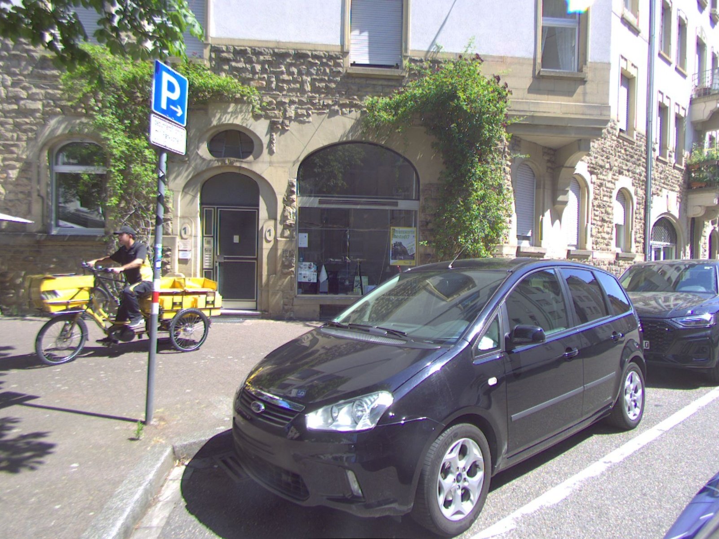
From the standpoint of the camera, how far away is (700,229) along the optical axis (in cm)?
1962

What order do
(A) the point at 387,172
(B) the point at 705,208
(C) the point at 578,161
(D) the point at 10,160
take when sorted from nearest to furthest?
1. (D) the point at 10,160
2. (C) the point at 578,161
3. (A) the point at 387,172
4. (B) the point at 705,208

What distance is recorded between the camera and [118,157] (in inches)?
371

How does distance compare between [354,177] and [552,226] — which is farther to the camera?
[354,177]

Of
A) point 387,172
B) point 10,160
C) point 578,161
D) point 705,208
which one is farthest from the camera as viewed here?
point 705,208

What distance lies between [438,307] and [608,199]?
11.4 m

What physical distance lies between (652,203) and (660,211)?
43.6 inches

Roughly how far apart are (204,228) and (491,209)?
6.32m

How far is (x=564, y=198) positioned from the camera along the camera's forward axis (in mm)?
11510

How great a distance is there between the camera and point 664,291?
6.52 meters

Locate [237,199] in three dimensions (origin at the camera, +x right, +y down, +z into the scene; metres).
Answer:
(-2.71, -1.50, 9.94)

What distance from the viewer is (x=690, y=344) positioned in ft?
18.5

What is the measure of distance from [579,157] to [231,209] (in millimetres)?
9411

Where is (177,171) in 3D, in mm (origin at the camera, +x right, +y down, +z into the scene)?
(-3913, -2030, 9583)

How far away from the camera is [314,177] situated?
14.8 meters

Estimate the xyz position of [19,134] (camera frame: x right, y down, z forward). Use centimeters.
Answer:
(-708, -271, 927)

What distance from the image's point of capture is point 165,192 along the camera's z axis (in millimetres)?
9243

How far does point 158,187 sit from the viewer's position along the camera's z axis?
924 cm

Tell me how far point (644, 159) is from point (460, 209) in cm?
986

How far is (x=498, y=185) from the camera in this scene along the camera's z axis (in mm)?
10148

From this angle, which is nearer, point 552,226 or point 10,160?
point 10,160

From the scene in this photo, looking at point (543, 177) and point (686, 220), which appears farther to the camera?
point (686, 220)

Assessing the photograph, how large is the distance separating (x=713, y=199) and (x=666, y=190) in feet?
9.81
